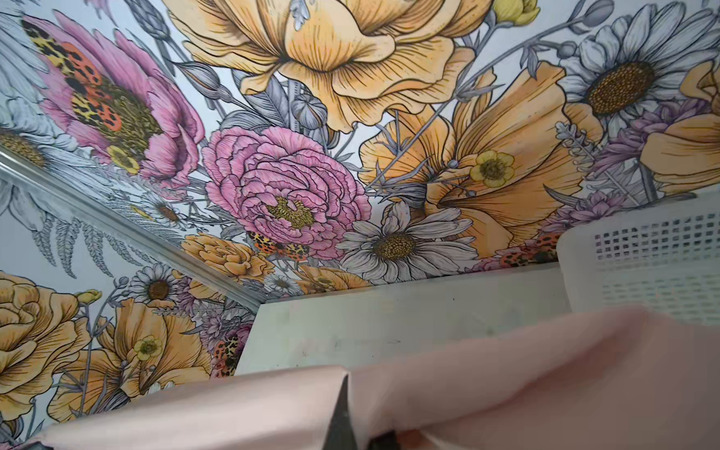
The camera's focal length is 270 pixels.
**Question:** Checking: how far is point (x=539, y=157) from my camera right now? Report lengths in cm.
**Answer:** about 36.7 centimeters

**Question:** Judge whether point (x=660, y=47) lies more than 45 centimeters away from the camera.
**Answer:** no

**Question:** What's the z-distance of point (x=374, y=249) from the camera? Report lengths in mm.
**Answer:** about 616 millimeters

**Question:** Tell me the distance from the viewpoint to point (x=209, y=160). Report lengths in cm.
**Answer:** about 50.4 centimeters

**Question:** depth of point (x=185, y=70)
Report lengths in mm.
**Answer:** about 380 millimeters

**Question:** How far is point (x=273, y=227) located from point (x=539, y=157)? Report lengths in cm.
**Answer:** about 52.0 centimeters

